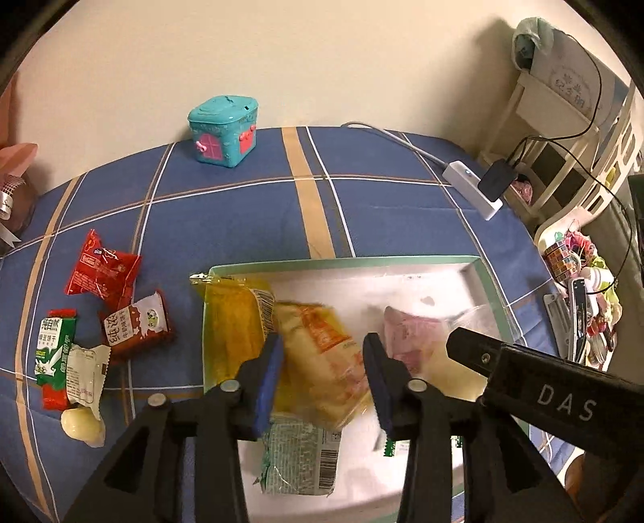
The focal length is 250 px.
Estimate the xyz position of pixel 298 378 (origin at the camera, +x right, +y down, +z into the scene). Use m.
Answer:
(-0.015, 0.069, 0.157)

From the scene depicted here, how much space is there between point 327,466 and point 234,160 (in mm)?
354

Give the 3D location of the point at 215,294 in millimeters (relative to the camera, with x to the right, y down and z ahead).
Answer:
(-78, 14, 173)

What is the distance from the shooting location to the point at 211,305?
0.173 meters

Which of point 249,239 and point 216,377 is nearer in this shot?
point 216,377

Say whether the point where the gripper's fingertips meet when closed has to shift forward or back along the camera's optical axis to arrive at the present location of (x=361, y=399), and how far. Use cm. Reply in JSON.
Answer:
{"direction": "forward", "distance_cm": 2.3}

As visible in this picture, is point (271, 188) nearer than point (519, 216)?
Yes

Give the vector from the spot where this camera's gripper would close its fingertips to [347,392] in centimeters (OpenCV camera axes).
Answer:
(1.8, 4.2, 2.1)

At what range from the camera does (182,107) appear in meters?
0.286

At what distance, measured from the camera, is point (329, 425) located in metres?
0.147

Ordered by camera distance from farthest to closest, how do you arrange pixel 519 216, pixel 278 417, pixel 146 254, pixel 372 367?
pixel 519 216
pixel 146 254
pixel 278 417
pixel 372 367

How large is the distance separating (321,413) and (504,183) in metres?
0.397

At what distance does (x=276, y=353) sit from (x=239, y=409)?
34 millimetres

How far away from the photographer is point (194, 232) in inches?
9.65

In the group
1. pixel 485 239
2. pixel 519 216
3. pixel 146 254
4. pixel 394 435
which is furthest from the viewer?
pixel 519 216

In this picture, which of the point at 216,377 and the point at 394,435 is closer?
the point at 394,435

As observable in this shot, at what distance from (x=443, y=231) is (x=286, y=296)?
226 millimetres

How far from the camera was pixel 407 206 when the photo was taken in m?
0.313

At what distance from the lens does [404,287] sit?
0.812ft

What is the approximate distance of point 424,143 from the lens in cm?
42.9

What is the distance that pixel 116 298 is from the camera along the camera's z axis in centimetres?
18.0

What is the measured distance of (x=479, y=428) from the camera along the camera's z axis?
0.055 m

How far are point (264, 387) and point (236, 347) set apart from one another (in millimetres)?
91

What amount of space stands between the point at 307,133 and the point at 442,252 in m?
0.292

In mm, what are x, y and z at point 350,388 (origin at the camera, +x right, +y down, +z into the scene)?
(20, 75, 153)

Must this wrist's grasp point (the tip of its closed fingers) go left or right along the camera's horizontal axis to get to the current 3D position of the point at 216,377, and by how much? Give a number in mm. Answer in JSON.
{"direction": "left", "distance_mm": 74}

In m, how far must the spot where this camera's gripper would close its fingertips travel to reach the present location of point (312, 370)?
0.038
